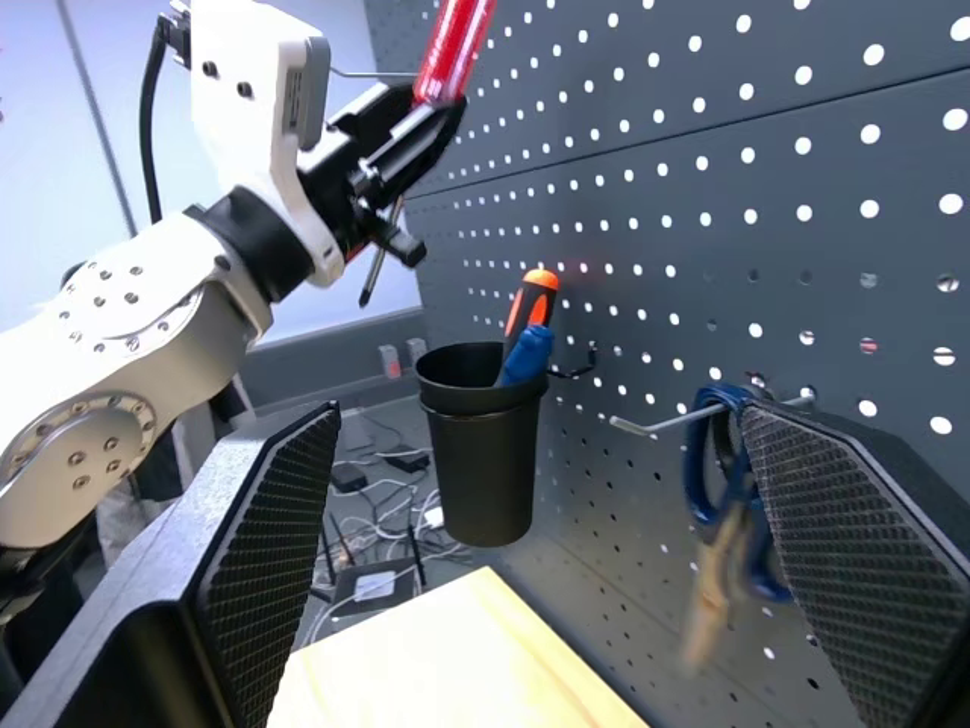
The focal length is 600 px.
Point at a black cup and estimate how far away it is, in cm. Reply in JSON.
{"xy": [482, 425], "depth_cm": 35.2}
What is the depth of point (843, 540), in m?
0.078
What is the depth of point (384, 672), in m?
0.511
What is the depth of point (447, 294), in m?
0.577
